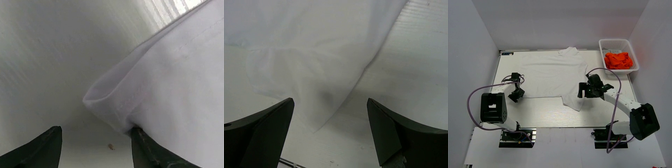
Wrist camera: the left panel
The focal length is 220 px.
Advance the TCP 0.029 m along its approach direction: would it remain short of the shirt located at (196, 83)?
No.
I need to line up with the shirt located at (196, 83). How far sideways? [meters] No need to be exact.
0.06 m right, roughly.
